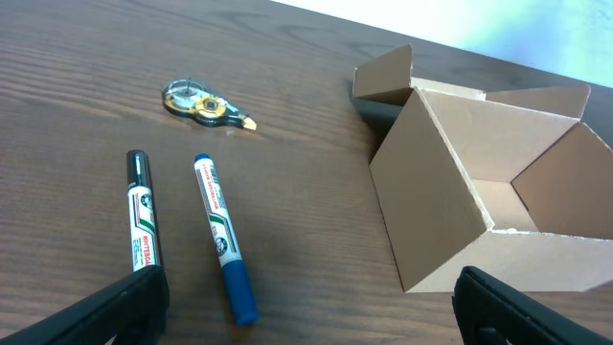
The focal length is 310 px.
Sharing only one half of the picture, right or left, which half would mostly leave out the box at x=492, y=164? left
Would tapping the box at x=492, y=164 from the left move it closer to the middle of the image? no
